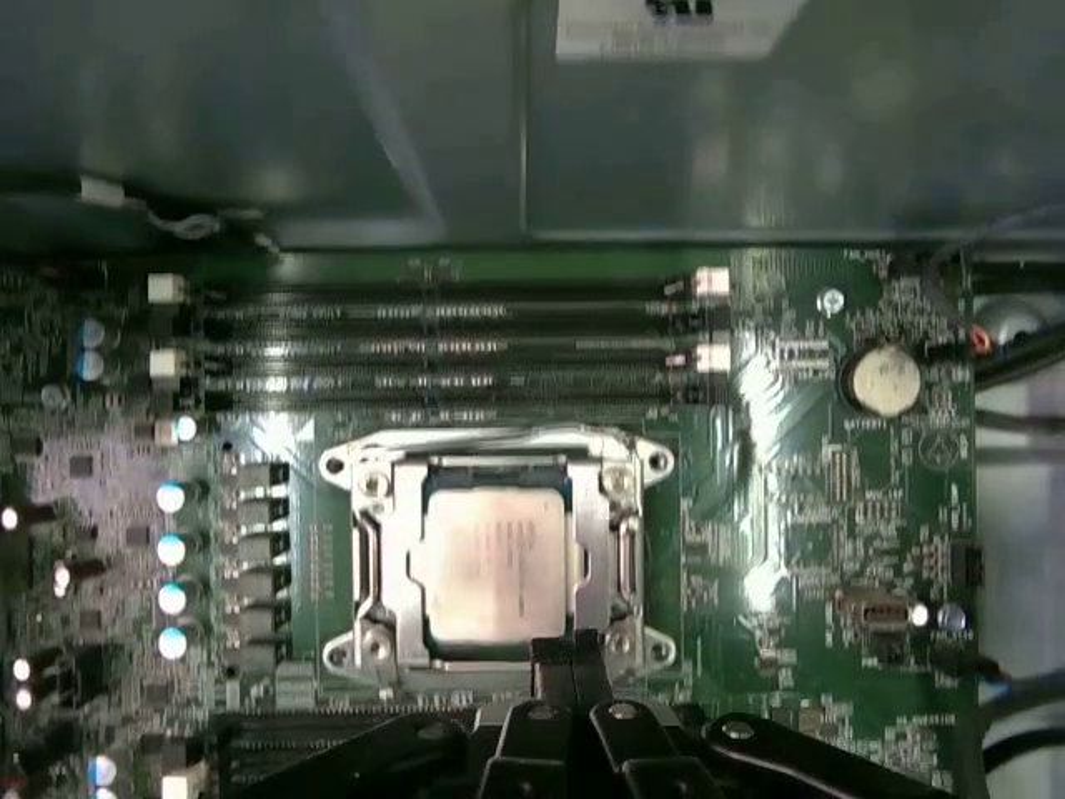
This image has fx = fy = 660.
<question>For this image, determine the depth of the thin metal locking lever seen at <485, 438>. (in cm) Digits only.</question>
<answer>19</answer>
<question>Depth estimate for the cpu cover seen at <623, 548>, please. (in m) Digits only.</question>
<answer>0.19</answer>
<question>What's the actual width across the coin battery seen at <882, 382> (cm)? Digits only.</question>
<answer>2</answer>
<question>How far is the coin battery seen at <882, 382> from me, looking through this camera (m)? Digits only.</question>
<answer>0.19</answer>
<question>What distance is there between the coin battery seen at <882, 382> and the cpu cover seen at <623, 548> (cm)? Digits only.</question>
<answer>9</answer>
